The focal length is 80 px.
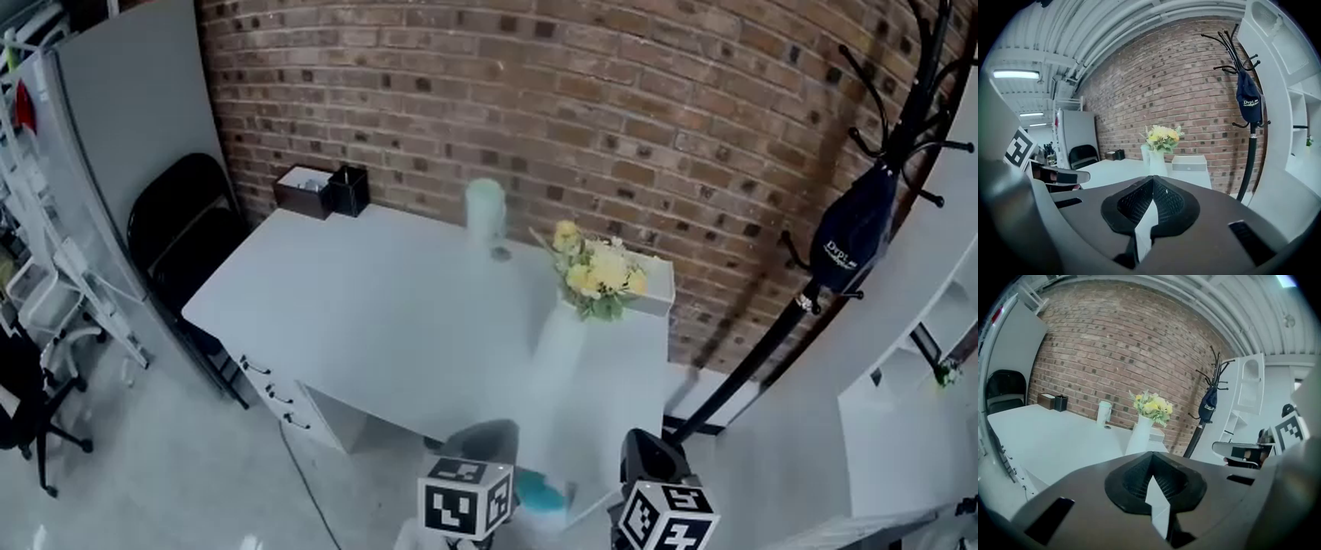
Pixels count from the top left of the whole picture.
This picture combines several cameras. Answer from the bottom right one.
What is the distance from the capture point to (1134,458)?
0.291ft

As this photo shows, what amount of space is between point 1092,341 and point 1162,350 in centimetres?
63.9

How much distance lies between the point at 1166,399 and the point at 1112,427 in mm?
548

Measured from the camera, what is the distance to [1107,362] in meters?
0.596

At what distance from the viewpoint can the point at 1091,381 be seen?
59.8 cm

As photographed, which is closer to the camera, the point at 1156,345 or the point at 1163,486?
the point at 1163,486

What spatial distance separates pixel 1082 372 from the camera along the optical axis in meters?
0.558

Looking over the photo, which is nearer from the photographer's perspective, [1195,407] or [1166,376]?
[1166,376]

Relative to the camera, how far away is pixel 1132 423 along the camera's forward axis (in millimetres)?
759

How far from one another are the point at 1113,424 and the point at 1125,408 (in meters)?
0.190

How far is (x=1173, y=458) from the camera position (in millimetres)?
88

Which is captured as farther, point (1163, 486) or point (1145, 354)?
point (1145, 354)

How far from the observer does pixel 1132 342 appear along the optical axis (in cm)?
59.9

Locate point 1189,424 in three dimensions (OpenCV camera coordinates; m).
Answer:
(0.472, 0.138, 0.922)

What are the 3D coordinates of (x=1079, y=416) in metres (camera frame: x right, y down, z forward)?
(-0.599, 0.034, 0.600)

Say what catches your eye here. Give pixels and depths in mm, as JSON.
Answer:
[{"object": "white vase", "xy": [1141, 435], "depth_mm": 354}]

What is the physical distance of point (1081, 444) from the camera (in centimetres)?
34.6

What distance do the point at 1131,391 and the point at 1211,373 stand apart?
1010 mm
